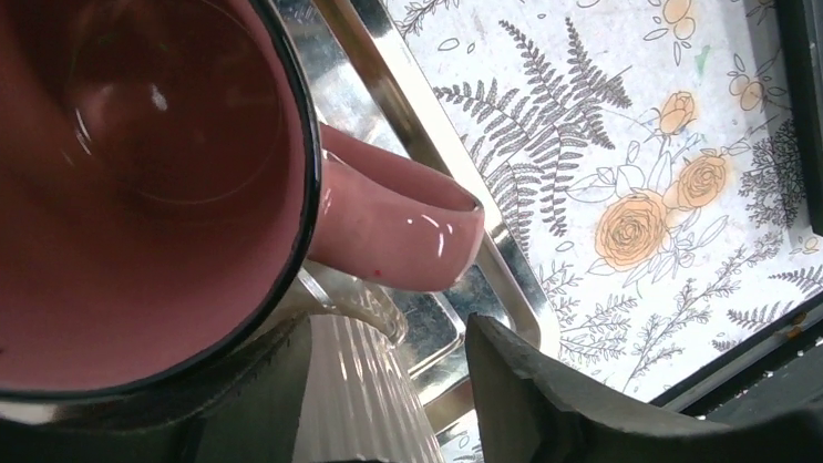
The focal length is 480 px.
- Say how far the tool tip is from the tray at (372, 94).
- approx. 93 mm
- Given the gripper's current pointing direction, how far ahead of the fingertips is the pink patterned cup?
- approx. 55 mm
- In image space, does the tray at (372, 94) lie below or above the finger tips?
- above
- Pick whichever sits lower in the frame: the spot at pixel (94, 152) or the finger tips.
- the finger tips
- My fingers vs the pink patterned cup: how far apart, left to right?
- 91 mm to the left
